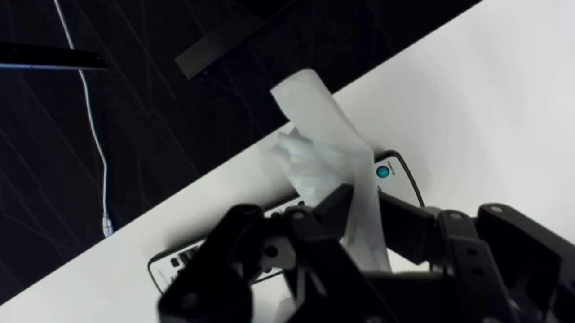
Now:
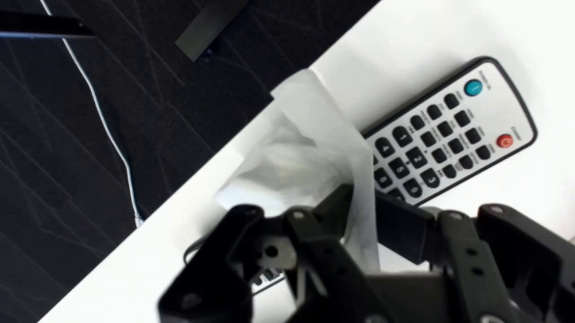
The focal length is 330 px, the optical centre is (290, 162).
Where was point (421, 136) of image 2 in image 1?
hidden
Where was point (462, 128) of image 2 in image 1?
hidden
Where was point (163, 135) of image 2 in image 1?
[146, 142]
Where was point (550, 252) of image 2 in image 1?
on the gripper
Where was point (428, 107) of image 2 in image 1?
hidden
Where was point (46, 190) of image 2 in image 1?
[18, 176]
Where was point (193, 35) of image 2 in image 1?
[193, 56]
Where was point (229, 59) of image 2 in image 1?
[222, 82]
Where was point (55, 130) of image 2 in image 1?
[40, 119]
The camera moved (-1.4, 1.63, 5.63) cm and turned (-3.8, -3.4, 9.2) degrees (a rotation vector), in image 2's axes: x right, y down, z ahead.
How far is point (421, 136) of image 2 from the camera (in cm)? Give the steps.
Match in image 1: hidden, so can't triangulate
Estimated depth ≈ 16.5 cm
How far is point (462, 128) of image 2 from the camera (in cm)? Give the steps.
Match in image 1: hidden, so can't triangulate
Estimated depth ≈ 16.2 cm
